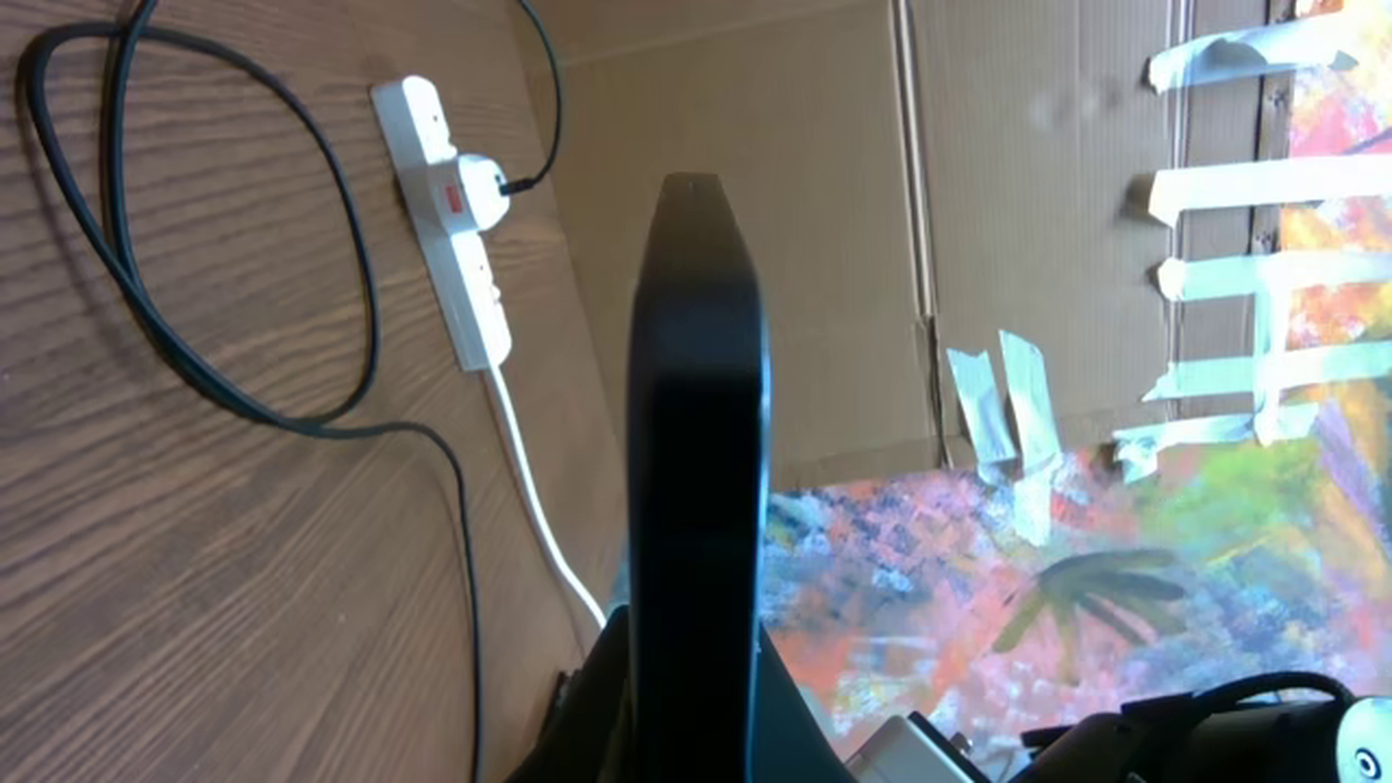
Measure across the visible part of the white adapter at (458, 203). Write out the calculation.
True span ≈ 20.5 cm
Endpoints: (417, 77), (508, 352)
Span in the image = sqrt((508 - 417)^2 + (352 - 77)^2) = 290 px
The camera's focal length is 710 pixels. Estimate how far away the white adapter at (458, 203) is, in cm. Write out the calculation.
Depth = focal length * true span / span in the image = 710 * 20.5 / 290 = 50.2 cm
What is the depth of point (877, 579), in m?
1.05
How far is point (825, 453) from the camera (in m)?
0.97
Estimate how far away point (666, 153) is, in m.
0.86
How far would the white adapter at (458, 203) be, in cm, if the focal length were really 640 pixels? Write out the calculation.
Depth = focal length * true span / span in the image = 640 * 20.5 / 290 = 45.2 cm
